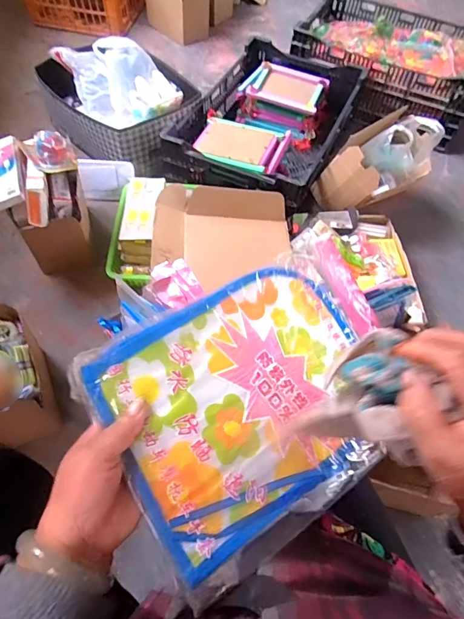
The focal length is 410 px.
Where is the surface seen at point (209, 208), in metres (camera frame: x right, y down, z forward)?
(-0.057, -0.255, 1.040)

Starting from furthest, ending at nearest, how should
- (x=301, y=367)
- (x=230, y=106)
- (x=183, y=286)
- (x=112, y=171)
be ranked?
(x=230, y=106), (x=112, y=171), (x=183, y=286), (x=301, y=367)

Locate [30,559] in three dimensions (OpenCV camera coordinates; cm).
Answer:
(-13.8, 17.1, 28.3)

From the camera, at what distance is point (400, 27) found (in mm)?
1503

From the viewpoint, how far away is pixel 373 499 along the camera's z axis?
0.424m

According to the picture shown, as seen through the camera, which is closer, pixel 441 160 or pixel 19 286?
pixel 19 286

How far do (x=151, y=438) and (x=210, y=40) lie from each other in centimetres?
186.1

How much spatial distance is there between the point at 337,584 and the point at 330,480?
0.263ft

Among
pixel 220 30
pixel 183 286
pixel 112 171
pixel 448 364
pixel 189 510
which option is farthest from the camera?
pixel 220 30

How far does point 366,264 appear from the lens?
40.08 inches

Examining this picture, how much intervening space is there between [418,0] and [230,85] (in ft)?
4.923

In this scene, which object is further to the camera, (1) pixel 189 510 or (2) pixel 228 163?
(2) pixel 228 163

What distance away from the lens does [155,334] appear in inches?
14.44

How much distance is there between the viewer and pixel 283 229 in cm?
106.5

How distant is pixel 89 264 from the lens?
39.98 inches

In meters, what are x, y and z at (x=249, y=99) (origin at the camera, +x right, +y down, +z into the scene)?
(0.056, -0.679, 1.333)

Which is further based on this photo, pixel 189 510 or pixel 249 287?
pixel 249 287

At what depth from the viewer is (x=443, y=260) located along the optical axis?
117.5 centimetres

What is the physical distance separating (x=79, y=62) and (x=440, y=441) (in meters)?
1.338

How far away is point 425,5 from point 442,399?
8.380 feet

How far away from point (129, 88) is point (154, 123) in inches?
7.43

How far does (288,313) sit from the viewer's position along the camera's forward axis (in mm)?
435

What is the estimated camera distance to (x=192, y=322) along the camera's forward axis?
1.255 ft
